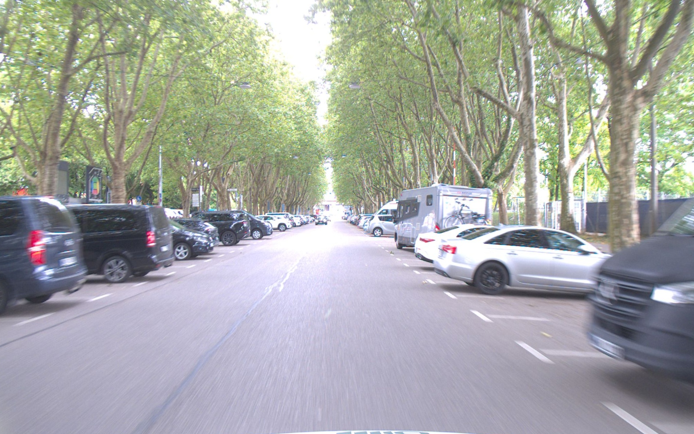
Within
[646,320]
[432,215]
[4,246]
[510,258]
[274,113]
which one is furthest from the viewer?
[274,113]

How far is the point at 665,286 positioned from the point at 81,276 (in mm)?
9401

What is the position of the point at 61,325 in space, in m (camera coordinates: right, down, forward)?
(-4.23, 1.53, 8.74)

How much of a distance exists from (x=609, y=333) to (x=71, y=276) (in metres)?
8.89

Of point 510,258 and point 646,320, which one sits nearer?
point 646,320

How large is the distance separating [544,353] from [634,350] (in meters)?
1.71

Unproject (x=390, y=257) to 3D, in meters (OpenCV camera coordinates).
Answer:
(1.69, 1.48, 22.69)

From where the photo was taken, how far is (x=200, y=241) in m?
22.3

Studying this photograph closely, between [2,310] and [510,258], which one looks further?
[510,258]

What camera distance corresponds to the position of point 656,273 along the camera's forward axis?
16.5 feet

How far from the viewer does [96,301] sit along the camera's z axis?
11338 millimetres

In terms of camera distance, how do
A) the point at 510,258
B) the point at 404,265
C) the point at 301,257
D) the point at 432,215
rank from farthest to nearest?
the point at 432,215 → the point at 301,257 → the point at 404,265 → the point at 510,258

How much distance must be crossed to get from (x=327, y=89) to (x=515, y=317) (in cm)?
4887

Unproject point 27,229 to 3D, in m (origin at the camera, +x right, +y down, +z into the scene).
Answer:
(-5.22, 0.18, 9.64)

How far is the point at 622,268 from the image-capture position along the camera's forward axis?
5.42 meters

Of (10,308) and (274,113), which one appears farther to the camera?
(274,113)

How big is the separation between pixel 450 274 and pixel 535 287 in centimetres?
177

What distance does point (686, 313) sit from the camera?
471cm

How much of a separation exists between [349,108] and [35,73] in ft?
88.6

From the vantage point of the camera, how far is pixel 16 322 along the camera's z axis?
920 centimetres

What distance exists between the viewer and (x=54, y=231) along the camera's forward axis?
33.2 feet

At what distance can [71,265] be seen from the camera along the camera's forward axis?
10540 mm

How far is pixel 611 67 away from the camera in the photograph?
1553cm
